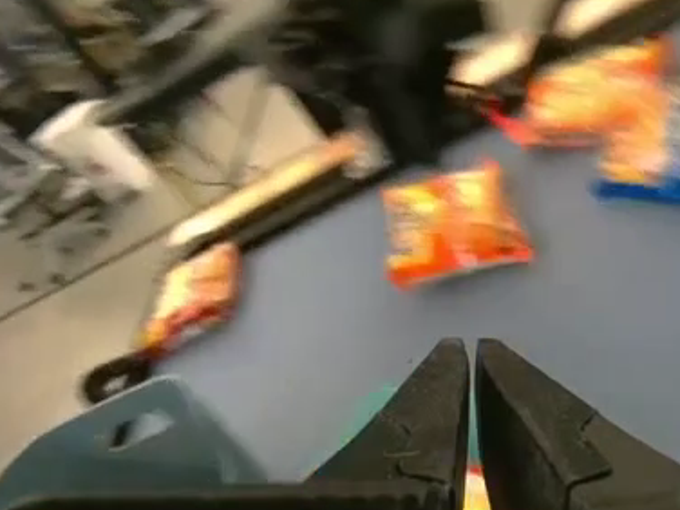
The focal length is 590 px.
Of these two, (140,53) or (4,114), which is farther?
(4,114)

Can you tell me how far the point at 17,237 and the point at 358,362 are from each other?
529.0cm

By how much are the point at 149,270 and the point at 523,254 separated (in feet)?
9.74

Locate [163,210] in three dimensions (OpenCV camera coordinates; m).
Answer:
(-1.041, -0.266, 3.696)

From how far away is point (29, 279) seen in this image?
4175 millimetres

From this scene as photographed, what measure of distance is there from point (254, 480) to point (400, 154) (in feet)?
0.81

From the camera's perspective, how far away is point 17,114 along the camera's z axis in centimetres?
425.4

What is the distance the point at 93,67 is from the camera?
1135mm

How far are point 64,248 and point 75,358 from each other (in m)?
1.51

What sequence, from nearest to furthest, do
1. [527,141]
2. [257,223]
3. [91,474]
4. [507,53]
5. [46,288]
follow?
[91,474] < [527,141] < [507,53] < [257,223] < [46,288]

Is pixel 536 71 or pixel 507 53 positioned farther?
pixel 507 53

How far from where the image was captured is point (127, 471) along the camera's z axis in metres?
0.46

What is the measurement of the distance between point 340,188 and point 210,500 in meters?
0.66

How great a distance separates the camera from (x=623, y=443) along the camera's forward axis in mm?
62

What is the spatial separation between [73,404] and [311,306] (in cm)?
240.4

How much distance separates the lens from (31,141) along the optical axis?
393.7cm

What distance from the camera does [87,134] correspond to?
3968 mm

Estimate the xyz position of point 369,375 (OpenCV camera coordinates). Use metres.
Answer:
(0.025, 0.096, 0.469)

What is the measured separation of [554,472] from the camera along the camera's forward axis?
59 mm

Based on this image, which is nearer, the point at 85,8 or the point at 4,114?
the point at 85,8

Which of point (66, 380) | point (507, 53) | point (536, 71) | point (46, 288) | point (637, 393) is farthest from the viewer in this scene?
point (46, 288)

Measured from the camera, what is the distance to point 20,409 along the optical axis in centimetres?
288.4

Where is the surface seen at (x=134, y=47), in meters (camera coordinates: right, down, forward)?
(-0.373, -0.383, 1.140)
